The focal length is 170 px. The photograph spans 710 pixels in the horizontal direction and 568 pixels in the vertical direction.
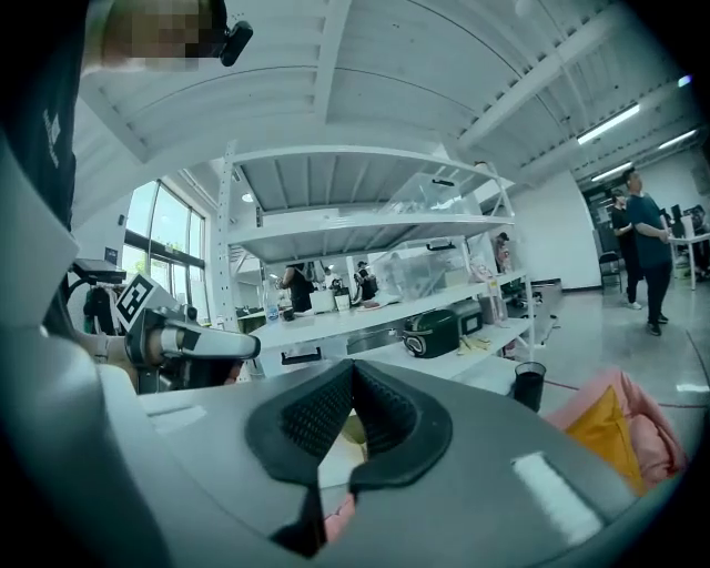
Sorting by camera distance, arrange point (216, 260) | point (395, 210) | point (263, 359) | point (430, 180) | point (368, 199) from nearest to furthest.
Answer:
point (216, 260) < point (263, 359) < point (430, 180) < point (395, 210) < point (368, 199)

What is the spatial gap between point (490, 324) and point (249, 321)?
2639 millimetres

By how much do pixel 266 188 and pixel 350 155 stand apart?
21.77 inches

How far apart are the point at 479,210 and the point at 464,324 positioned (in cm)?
126.5

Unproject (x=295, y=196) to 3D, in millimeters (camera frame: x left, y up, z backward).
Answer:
(432, 574, -1104)

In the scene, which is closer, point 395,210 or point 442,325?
point 442,325

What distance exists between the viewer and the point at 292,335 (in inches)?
23.43

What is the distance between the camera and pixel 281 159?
71.1 cm

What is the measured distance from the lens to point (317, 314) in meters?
0.955

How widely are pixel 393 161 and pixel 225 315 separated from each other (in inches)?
46.63

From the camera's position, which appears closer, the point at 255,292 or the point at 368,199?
the point at 368,199

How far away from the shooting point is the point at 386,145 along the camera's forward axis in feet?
4.941

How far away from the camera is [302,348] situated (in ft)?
2.166

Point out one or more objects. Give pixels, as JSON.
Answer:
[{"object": "cushion", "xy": [609, 434]}]

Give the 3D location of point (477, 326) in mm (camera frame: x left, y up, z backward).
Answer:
(-945, -390, -1104)

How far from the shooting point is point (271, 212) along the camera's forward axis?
1184mm

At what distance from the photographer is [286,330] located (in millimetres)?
617

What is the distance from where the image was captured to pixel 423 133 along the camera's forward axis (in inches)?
61.39
